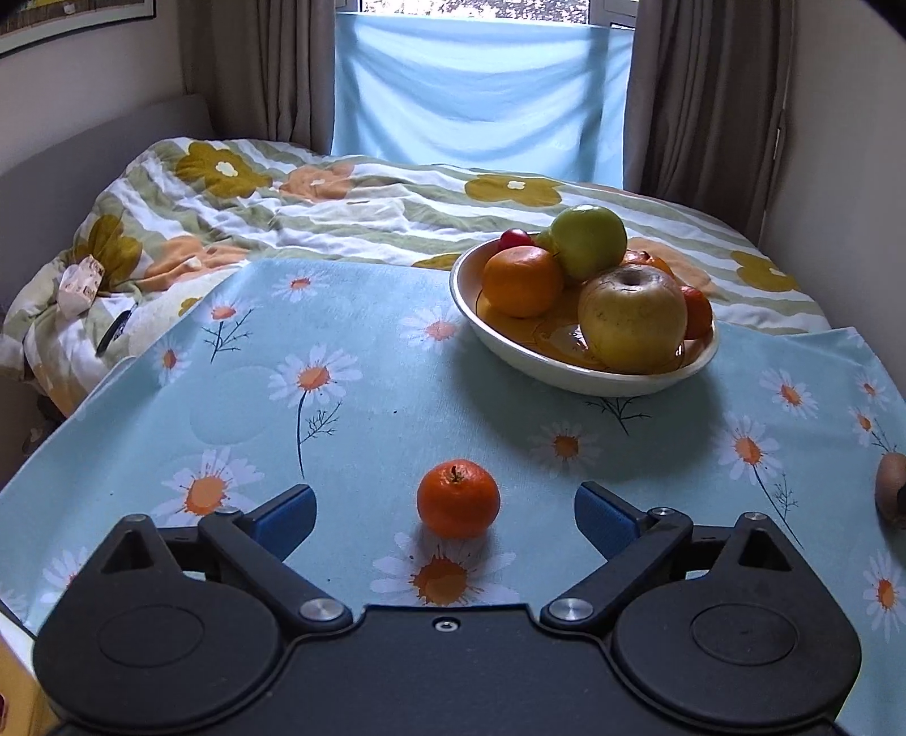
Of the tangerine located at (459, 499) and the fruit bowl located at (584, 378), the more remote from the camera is the fruit bowl.
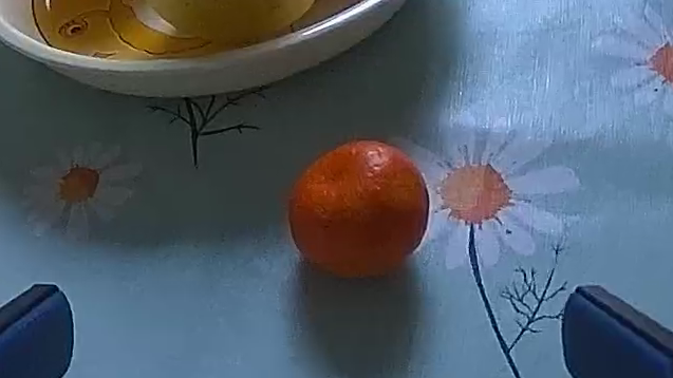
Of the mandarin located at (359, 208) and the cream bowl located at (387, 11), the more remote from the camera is the cream bowl.
